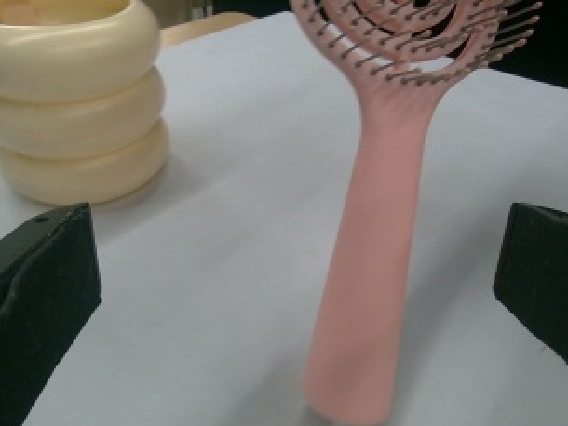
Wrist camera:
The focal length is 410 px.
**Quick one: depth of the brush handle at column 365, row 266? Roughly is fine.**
approx. 14 cm

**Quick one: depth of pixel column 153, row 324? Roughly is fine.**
approx. 18 cm

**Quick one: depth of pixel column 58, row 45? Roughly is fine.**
approx. 17 cm

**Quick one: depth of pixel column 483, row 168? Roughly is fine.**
approx. 30 cm

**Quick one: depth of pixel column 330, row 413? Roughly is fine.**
approx. 14 cm

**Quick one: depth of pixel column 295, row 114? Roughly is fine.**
approx. 34 cm

